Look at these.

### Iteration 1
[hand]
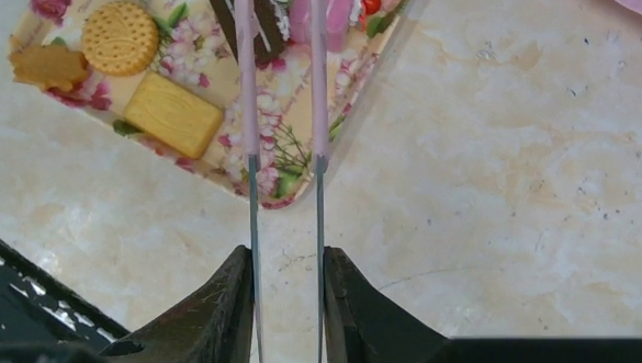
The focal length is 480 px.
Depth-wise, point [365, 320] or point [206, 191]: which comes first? point [365, 320]

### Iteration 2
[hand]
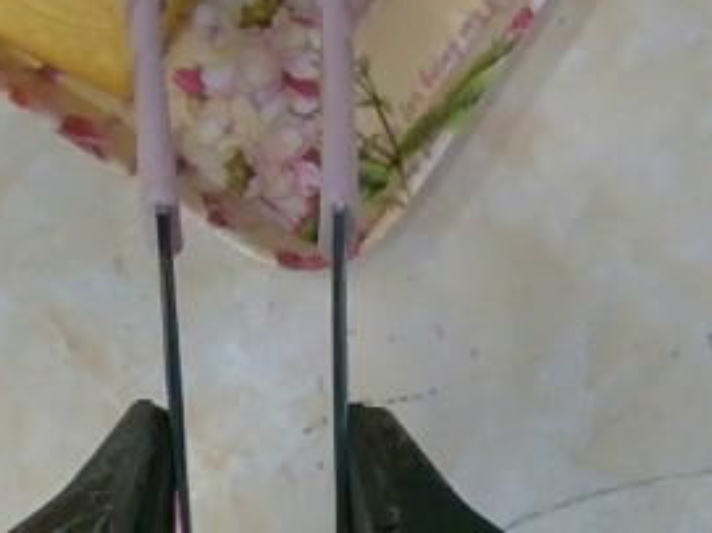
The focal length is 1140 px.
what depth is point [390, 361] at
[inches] 10.5 in
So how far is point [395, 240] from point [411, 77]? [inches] 1.5 in

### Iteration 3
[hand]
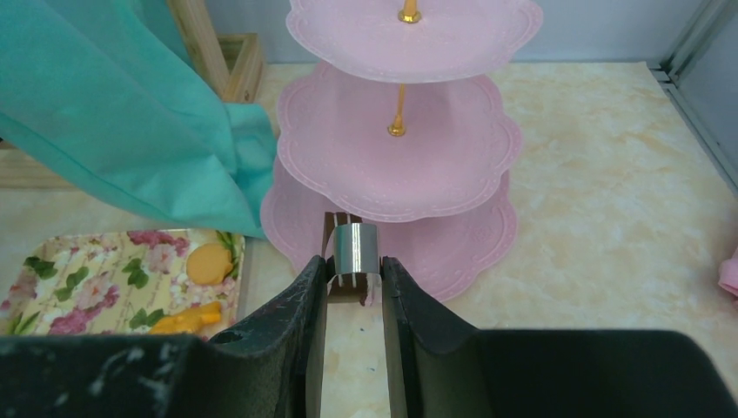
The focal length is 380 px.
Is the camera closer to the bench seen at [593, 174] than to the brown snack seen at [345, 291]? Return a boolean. false
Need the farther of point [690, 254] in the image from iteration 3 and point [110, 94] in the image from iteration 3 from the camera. point [690, 254] in the image from iteration 3
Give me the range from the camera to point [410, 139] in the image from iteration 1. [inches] 11.6 in
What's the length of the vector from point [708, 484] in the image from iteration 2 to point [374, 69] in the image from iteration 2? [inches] 4.8 in
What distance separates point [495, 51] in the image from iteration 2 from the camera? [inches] 10.1 in
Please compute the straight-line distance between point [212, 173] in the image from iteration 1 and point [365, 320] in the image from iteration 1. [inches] 8.5 in
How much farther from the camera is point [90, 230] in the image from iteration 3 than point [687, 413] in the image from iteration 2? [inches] 5.3 in
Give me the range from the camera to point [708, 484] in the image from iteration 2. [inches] 10.2 in
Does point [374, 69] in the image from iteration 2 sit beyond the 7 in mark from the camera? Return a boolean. true
